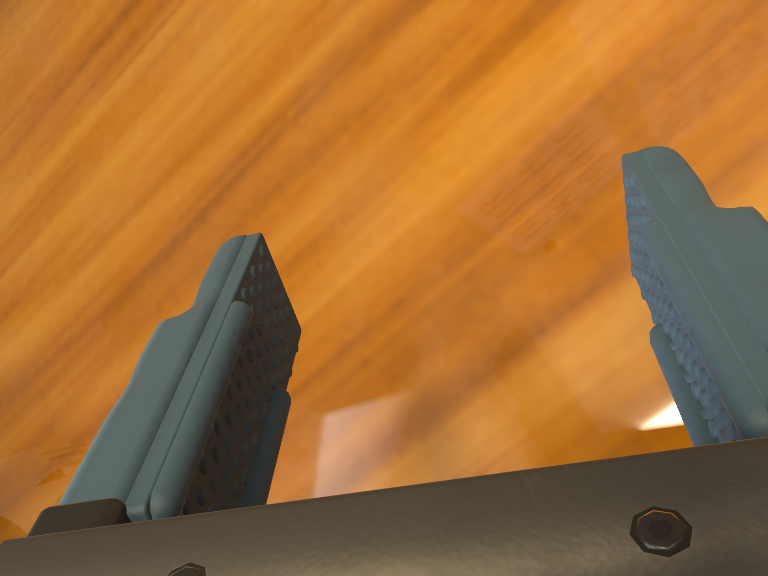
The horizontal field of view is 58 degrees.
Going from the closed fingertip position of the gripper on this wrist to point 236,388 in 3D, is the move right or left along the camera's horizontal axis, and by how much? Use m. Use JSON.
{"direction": "left", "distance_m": 0.040}

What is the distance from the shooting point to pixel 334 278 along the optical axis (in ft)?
0.862

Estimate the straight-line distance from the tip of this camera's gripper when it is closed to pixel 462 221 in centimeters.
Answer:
9.2

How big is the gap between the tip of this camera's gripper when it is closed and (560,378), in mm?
86

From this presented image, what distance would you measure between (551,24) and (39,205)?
260mm

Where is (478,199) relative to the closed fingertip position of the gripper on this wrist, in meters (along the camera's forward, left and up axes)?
(0.088, -0.019, 0.022)

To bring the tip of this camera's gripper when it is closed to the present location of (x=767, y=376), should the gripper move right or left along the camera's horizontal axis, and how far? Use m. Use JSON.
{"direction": "right", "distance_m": 0.031}

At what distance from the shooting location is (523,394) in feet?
0.733

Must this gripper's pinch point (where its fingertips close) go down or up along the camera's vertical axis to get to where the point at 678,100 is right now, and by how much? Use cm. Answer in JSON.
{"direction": "up", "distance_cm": 4.9}

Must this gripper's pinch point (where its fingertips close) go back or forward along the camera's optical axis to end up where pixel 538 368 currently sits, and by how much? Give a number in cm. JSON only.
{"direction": "forward", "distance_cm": 7.0}

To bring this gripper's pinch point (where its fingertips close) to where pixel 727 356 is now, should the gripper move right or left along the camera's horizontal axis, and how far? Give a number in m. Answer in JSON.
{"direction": "right", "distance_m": 0.029}

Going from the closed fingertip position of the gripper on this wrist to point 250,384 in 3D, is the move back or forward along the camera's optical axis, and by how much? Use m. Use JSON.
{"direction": "back", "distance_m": 0.023}

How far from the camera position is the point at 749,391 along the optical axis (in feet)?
0.264

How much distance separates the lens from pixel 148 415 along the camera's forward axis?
10.5 centimetres

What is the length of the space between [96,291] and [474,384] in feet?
0.618

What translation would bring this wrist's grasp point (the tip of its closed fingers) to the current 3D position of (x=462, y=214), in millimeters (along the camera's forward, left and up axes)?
(90, -14, 17)

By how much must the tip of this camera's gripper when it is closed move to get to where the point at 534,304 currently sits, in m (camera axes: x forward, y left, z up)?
(0.073, -0.035, -0.014)

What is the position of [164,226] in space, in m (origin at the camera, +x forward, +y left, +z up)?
(0.308, 0.097, 0.027)

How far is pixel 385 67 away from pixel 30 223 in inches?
8.04

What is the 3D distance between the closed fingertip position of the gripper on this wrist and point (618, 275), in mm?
86
